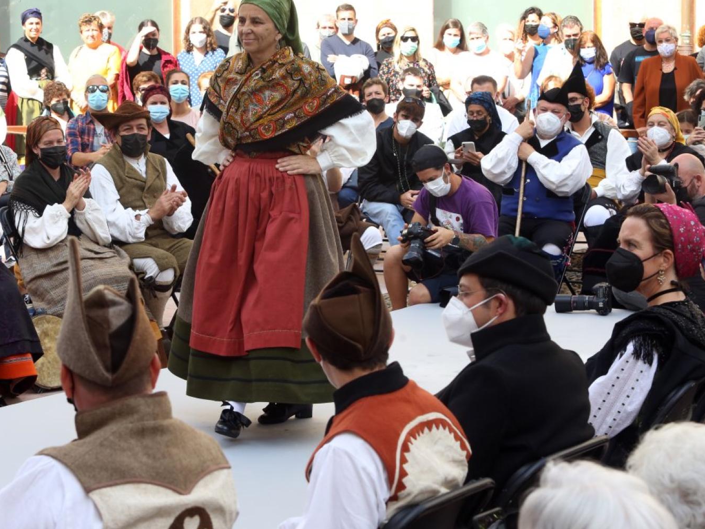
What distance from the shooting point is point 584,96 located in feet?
27.6

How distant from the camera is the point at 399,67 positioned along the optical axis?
11.8 meters

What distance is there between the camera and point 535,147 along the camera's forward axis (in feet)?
26.0

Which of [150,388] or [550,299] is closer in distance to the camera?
[150,388]

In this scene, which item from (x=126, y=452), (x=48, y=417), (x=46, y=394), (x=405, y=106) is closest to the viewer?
(x=126, y=452)

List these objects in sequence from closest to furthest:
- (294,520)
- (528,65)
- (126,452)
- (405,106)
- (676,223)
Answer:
(126,452), (294,520), (676,223), (405,106), (528,65)

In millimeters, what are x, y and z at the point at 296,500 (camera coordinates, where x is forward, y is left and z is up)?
(4221, 181, -755)

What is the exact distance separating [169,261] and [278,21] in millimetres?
2472

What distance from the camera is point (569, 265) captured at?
846 cm

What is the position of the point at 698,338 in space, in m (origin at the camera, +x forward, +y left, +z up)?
(3.89, -1.01, -0.22)

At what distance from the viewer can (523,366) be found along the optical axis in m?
3.12

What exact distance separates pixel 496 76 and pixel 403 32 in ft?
3.63

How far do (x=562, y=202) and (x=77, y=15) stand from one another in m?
9.22

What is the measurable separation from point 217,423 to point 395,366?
2199mm

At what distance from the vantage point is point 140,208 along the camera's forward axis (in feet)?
22.9

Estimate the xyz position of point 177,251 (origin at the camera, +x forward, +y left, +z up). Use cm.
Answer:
(708, 94, 7)

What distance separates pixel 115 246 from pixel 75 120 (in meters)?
2.78

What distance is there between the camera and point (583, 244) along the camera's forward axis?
996cm

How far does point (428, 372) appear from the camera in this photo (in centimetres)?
592

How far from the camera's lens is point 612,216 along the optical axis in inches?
297

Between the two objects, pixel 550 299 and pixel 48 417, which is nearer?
pixel 550 299

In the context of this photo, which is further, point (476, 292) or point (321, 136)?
point (321, 136)

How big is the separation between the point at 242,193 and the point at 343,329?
1995mm
